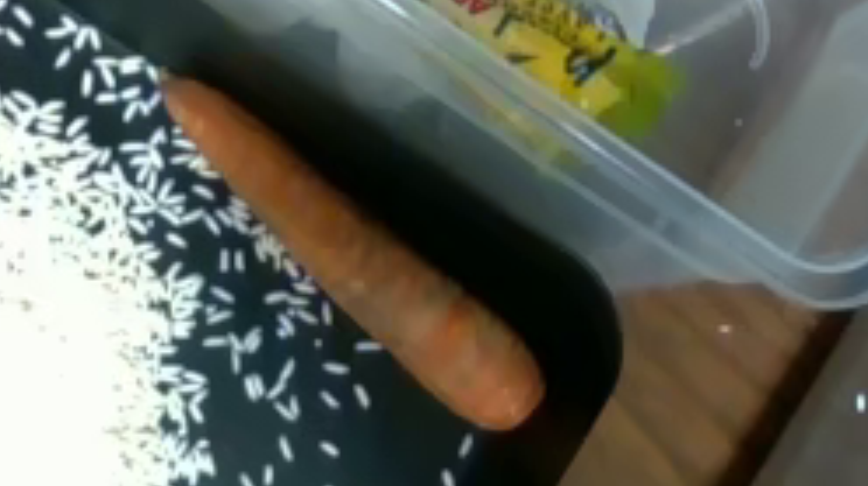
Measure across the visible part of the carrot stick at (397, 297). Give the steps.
Physical span ≈ 12.5 cm
Opposite edges: (165, 99), (529, 410)
Apparent span = √((529 − 165)² + (410 − 99)²) = 479 px
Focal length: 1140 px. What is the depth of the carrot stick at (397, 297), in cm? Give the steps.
Distance = focal length × physical span ÷ apparent span = 1140 × 12.5 ÷ 479 = 29.7 cm
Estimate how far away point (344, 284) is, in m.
0.29
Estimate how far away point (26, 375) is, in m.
0.30
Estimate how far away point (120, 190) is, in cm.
30.8
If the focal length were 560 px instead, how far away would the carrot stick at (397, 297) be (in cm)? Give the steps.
Distance = focal length × physical span ÷ apparent span = 560 × 12.5 ÷ 479 = 14.6 cm
